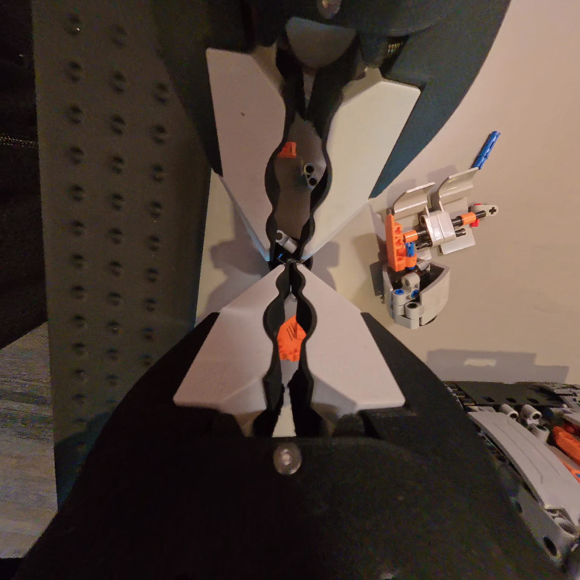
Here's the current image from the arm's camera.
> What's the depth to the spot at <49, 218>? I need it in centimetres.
~15.5 centimetres
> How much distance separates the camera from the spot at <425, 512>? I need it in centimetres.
~4.3 centimetres
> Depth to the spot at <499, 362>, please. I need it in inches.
~8.1 inches
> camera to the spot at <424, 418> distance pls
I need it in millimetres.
~60 millimetres
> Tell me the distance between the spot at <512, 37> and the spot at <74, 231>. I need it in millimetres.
~302 millimetres
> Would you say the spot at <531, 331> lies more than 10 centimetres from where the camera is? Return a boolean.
true
